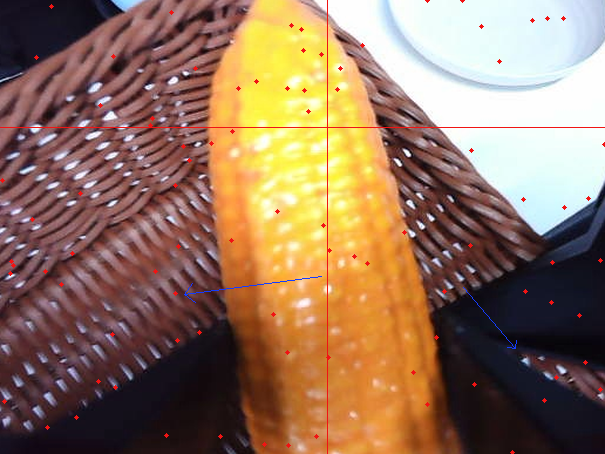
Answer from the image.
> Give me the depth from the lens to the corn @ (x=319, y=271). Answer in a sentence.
I'd say 129 millimeters.
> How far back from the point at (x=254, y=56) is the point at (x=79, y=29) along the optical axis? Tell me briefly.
Approximately 331 millimeters.
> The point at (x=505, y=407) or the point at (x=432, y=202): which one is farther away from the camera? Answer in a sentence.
I think the point at (x=432, y=202).
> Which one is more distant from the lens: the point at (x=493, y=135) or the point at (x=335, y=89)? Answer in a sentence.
That's the point at (x=493, y=135).
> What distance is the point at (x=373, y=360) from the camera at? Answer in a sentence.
That's 130 millimeters.
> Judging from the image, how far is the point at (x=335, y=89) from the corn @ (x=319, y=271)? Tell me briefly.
Around 47 millimeters.
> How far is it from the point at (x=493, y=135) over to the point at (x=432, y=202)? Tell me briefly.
Estimated: 198 millimeters.
